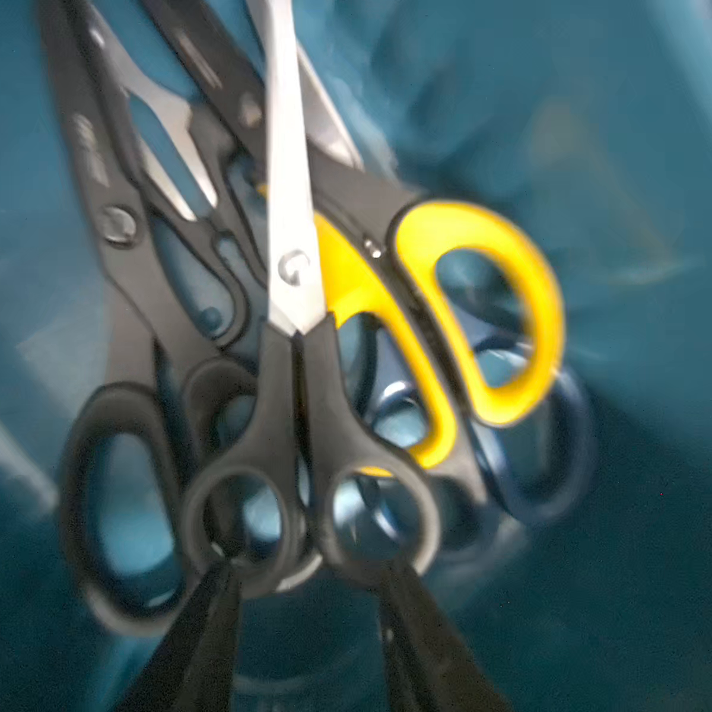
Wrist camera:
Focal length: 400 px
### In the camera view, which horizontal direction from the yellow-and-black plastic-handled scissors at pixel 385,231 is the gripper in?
left

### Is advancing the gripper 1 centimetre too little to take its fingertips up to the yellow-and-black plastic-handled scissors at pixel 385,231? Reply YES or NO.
YES

